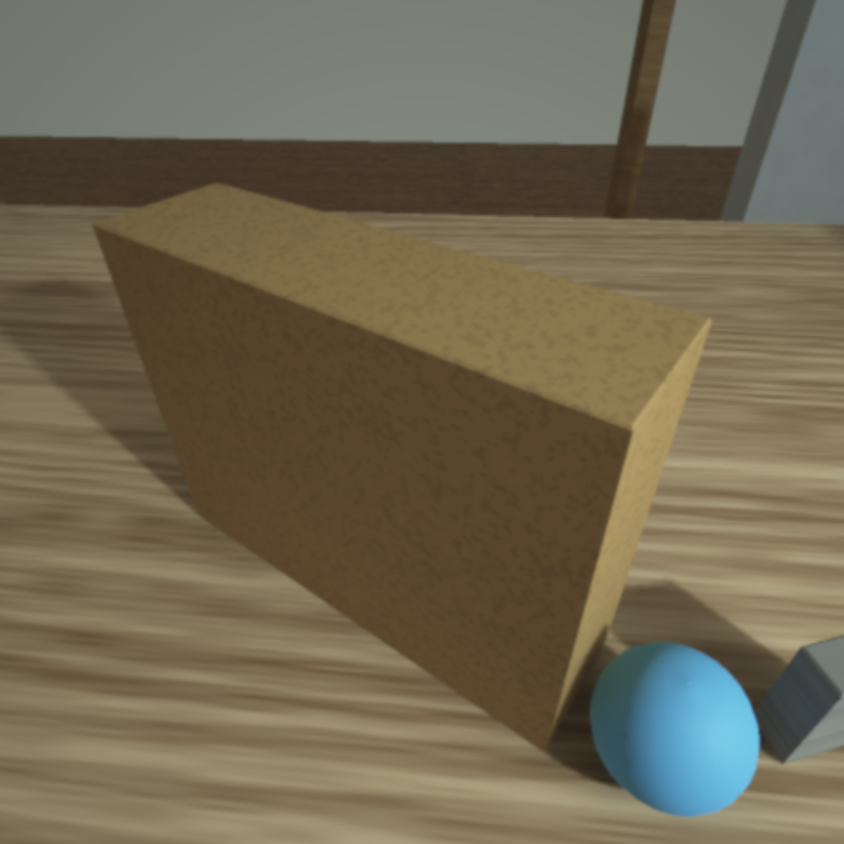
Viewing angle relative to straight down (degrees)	51
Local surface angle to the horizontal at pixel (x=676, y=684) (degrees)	9
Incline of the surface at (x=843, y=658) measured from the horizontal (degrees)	0
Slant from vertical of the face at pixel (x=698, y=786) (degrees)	25
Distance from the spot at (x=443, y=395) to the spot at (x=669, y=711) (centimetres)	13
